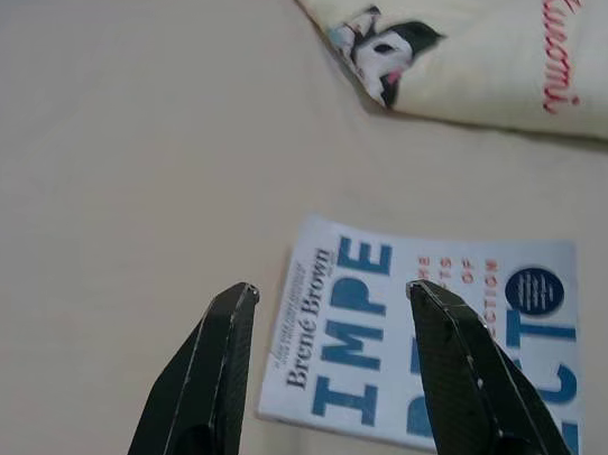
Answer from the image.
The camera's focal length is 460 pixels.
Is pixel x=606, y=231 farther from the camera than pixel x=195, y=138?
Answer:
no
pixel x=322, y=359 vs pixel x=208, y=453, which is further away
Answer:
Of pixel x=322, y=359 and pixel x=208, y=453, the camera is farther from pixel x=322, y=359.
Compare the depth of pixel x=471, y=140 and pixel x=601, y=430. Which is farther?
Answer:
Measured from the camera, the farther of pixel x=471, y=140 and pixel x=601, y=430 is pixel x=471, y=140.
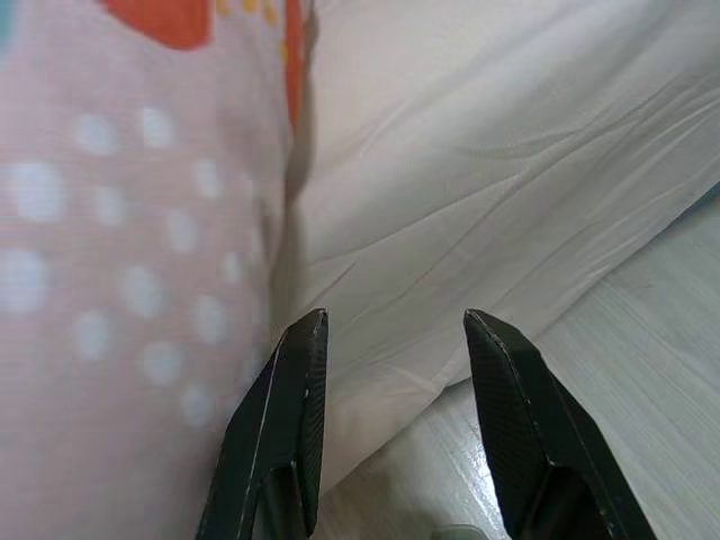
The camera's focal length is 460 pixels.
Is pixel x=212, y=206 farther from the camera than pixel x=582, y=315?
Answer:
no
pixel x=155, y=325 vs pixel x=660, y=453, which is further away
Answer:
Of pixel x=155, y=325 and pixel x=660, y=453, the camera is farther from pixel x=660, y=453.
